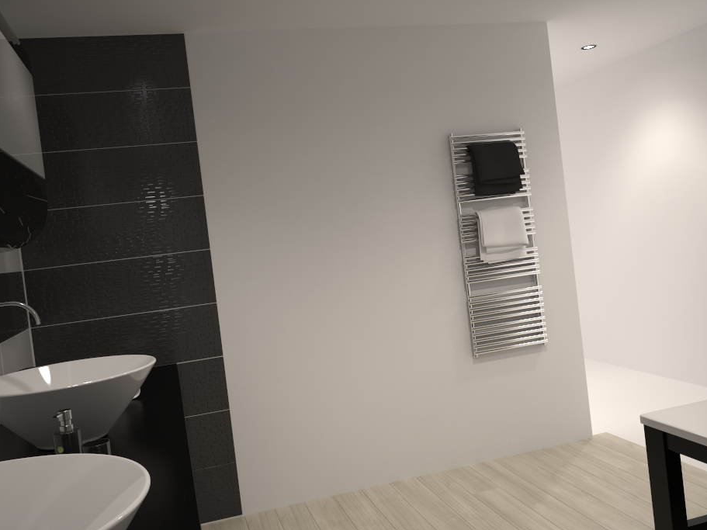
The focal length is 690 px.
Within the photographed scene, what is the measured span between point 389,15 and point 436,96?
0.53 m

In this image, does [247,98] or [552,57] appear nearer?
[247,98]

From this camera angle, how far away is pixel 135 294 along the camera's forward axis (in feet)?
11.4

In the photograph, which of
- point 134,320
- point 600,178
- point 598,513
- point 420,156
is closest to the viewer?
point 598,513

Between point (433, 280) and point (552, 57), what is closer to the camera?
point (433, 280)

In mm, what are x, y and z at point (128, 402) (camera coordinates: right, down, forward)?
(-709, 432, 2183)

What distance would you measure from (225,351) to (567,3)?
266 centimetres

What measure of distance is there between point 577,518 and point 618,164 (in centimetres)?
339

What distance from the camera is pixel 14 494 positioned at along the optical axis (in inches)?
47.1

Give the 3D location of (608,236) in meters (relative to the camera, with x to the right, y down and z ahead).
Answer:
(2.18, -0.25, 5.86)

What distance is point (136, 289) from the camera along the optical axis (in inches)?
137

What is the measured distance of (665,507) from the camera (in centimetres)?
227

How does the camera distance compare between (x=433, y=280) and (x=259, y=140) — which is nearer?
(x=259, y=140)

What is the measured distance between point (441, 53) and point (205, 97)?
1363 mm

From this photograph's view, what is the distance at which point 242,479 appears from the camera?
3629mm

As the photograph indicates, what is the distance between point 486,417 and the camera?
4003 mm

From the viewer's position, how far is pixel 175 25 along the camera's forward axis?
11.2 feet

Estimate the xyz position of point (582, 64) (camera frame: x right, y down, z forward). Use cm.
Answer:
(182, -160, 541)

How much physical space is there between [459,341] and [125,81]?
2277 mm

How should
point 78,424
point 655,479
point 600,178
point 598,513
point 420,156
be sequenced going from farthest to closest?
point 600,178, point 420,156, point 598,513, point 655,479, point 78,424

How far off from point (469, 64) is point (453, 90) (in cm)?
19

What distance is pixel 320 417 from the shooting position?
3.74m

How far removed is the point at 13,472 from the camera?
122 centimetres
